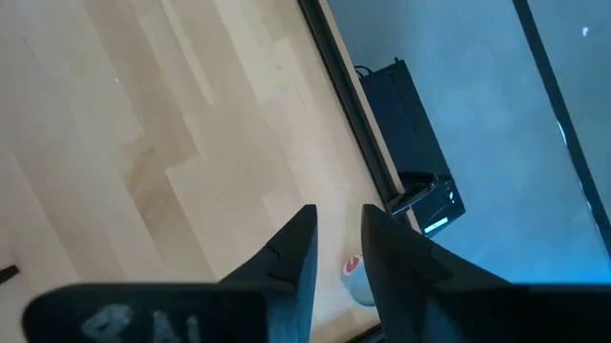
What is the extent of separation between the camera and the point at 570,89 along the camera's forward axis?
1481 mm

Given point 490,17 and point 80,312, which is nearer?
point 80,312

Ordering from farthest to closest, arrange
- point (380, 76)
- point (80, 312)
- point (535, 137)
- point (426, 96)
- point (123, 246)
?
point (535, 137) > point (426, 96) > point (380, 76) > point (123, 246) > point (80, 312)

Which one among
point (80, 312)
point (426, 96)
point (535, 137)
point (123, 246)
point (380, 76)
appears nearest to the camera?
point (80, 312)

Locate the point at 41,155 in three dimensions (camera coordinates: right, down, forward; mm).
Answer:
(-308, -17, 355)

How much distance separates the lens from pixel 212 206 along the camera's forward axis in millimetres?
389

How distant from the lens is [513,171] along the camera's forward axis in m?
1.44

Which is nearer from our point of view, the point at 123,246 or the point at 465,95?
the point at 123,246

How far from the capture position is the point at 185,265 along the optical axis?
0.39m

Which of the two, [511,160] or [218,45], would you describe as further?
[511,160]

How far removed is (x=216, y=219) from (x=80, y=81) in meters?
0.23

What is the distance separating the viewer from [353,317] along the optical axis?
426 millimetres

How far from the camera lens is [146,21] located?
370 mm

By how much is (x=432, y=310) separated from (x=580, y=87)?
78.84 inches

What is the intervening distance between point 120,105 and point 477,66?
4.884 feet

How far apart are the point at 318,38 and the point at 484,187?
1328mm

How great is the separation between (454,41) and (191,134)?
1379mm

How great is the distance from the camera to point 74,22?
0.36 metres

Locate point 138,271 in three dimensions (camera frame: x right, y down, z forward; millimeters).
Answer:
(-206, 125, 377)

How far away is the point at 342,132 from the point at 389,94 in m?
0.43

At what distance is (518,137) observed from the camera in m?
1.44

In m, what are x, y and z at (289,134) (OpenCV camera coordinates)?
(-0.020, -0.047, 0.402)

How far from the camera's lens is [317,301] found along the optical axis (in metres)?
0.42
